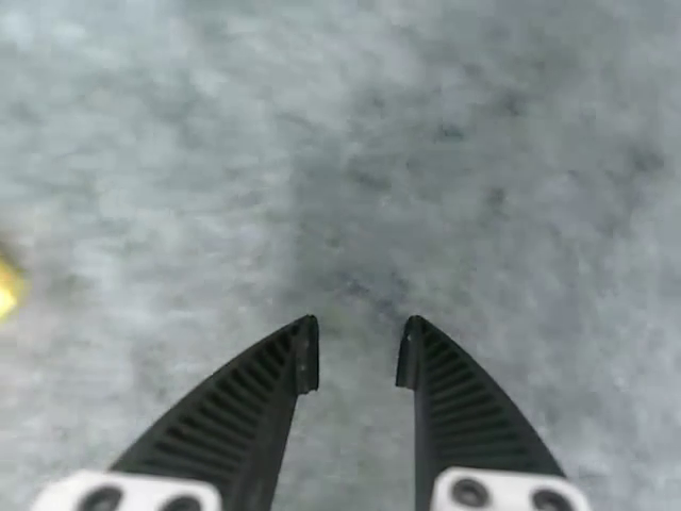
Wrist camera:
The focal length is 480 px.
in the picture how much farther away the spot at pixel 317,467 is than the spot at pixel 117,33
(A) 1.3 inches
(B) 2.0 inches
A

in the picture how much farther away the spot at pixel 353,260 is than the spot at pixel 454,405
1.0 inches

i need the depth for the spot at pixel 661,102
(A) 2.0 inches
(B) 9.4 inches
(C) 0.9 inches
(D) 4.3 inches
D

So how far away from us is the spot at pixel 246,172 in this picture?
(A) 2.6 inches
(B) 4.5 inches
B

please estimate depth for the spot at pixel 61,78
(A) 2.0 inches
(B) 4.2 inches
B

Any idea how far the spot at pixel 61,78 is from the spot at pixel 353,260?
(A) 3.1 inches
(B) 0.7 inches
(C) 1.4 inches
A

